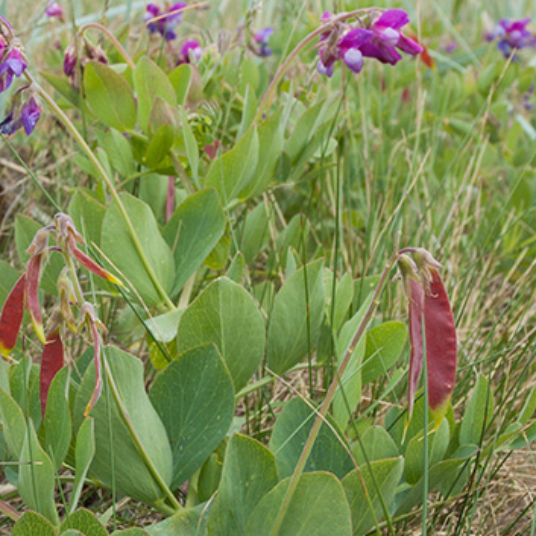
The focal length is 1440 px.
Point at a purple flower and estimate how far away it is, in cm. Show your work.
Position in the image: (368, 43)
Endpoints: (318, 53), (415, 37)
Span in the image = sqrt((415 - 318)^2 + (53 - 37)^2) = 98 px
Physical span: about 3.0 cm
Depth = focal length * physical span / span in the image = 1440 * 3.0 / 98 = 44.1 cm
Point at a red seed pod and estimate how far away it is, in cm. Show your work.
Position in the image: (428, 331)
Endpoints: (419, 248), (438, 415)
Span in the image = sqrt((438 - 419)^2 + (415 - 248)^2) = 168 px
Physical span: about 4.0 cm
Depth = focal length * physical span / span in the image = 1440 * 4.0 / 168 = 34.3 cm
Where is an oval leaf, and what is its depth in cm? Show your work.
Position in the image: (128, 433)
Endpoints: (111, 346), (140, 498)
Span in the image = sqrt((140 - 111)^2 + (498 - 346)^2) = 155 px
Physical span: about 4.0 cm
Depth = focal length * physical span / span in the image = 1440 * 4.0 / 155 = 37.2 cm
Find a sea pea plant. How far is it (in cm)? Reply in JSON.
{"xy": [175, 392], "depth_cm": 37.9}
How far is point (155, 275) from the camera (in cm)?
41.7
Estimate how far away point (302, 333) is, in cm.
41.2
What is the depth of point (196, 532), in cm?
36.9
